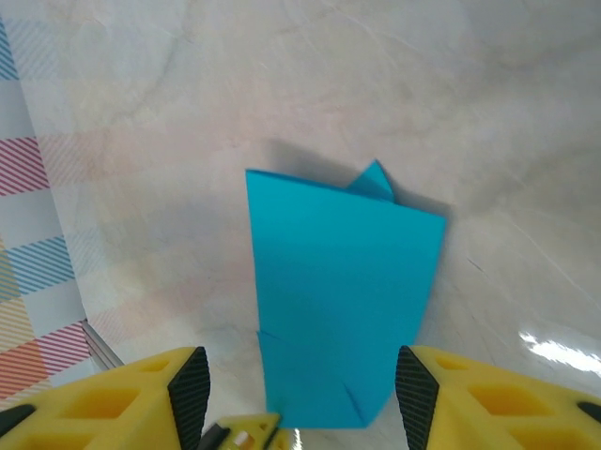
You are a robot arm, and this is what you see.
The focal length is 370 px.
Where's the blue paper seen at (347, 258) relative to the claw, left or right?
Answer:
right
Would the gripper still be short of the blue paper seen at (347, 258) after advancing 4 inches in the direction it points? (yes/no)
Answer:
No.
